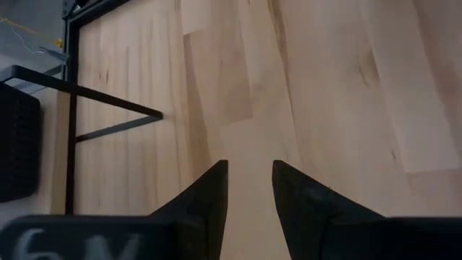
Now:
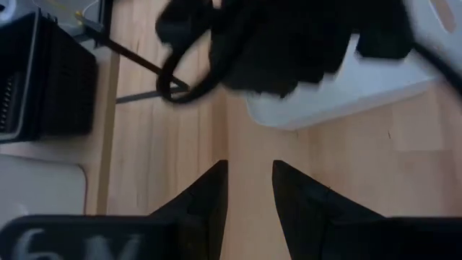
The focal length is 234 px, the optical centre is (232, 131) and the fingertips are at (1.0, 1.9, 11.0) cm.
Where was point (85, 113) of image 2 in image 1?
[25, 168]
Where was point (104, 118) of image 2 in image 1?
[51, 171]
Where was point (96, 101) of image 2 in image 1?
[41, 151]
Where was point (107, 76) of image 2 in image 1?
[53, 121]
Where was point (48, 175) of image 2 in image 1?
out of view
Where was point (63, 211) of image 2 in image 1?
out of view
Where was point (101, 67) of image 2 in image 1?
[47, 111]
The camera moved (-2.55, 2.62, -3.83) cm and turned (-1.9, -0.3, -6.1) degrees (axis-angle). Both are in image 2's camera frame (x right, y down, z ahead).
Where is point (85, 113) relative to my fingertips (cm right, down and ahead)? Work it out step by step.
Match in image 1: (25, 168)
Lens distortion: small
Corrected for the turn = (25, 168) rotated by (1.9, 0.3, 6.1) degrees = (25, 138)
Parallax in x = 25 − 85 = -60 px
Pixels from centre = 25 − 232 = -207 px
Depth = (focal length × move right − pixels from centre × move ahead) / parallax = (234 × (-2.55) − (-207) × (-3.83)) / (-60) = (-596.7 − 792.81) / (-60) = -1389.51 / (-60) = 23.2 cm
Right of the camera ≈ -14.7 cm
Down from the camera ≈ -1.9 cm
Offset = (right, down, depth) − fingertips = (-14.7, -1.9, 23.2) − (1.0, 1.9, 11.0) = (-15.7, -3.8, 12.2) cm
Between the fingers? no
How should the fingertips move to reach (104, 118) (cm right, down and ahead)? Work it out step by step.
Match in image 1: (51, 171)
Lens distortion: small
Corrected for the turn = (51, 171) rotated by (1.9, 0.3, 6.1) degrees = (51, 144)
Parallax in x = 51 − 104 = -53 px
Pixels from centre = 51 − 232 = -181 px
Depth = (focal length × move right − pixels from centre × move ahead) / parallax = (234 × (-2.55) − (-181) × (-3.83)) / (-53) = (-596.7 − 693.23) / (-53) = -1289.93 / (-53) = 24.3 cm
Right of the camera = (x − centre x) × depth / focal length = (104 − 232) × 24.3 / 234 = -13.3 cm
Down from the camera = (y − centre y) × depth / focal length = (118 − 131) × 24.3 / 234 = -1.4 cm
Offset = (right, down, depth) − fingertips = (-13.3, -1.4, 24.3) − (1.0, 1.9, 11.0) = (-14.3, -3.3, 13.3) cm
Between the fingers? no
